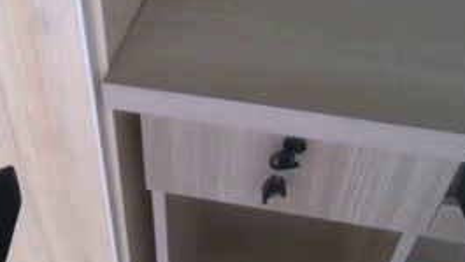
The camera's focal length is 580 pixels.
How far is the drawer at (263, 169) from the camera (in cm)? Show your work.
Physical span ≈ 29.0 cm
Edge pixels: (144, 150), (441, 198)
Apparent span = √((441 - 144)² + (198 - 150)²) = 301 px
Depth = focal length · physical span / apparent span = 580 · 29.0 / 301 = 55.9 cm
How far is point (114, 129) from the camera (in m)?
0.558
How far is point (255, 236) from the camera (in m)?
1.127
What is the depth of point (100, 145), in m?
0.569
